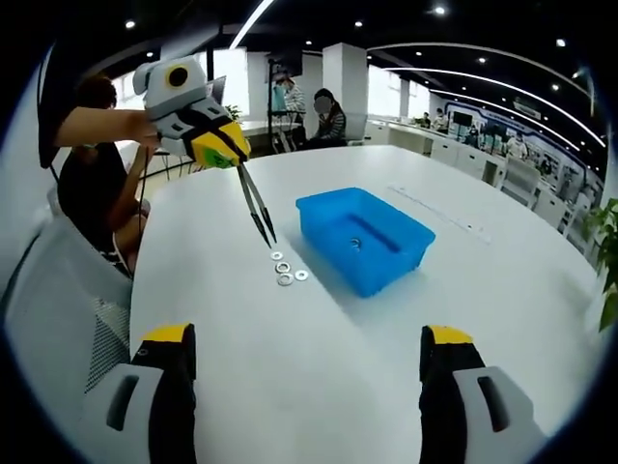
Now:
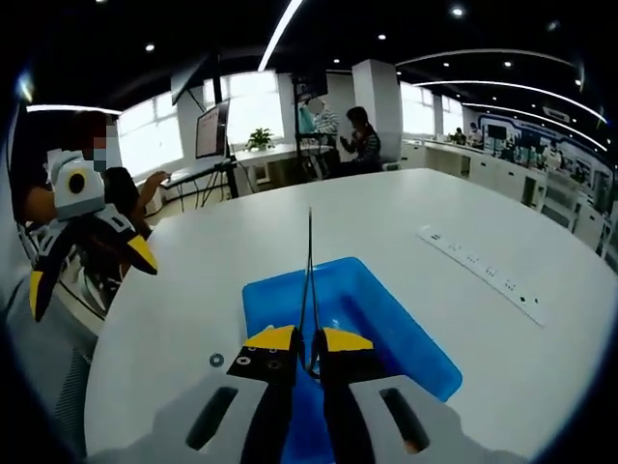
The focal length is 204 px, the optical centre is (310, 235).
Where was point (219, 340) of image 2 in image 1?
[273, 247]
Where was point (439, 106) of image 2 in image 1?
[406, 91]
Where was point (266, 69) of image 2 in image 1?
[238, 47]
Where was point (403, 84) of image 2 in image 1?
[372, 68]
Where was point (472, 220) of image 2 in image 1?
[431, 183]
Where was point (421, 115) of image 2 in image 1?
[387, 98]
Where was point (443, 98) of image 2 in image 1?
[411, 83]
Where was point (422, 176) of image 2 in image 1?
[388, 151]
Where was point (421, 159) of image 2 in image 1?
[384, 139]
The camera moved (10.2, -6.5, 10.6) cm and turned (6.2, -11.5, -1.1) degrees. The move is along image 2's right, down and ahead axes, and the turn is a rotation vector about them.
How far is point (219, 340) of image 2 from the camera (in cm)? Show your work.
In image 1: (273, 247)
Lens distortion: too large to triangulate
Estimated depth: about 18.2 cm
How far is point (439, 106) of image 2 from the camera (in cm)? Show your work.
In image 1: (406, 91)
Lens distortion: too large to triangulate
Estimated depth: about 413.1 cm
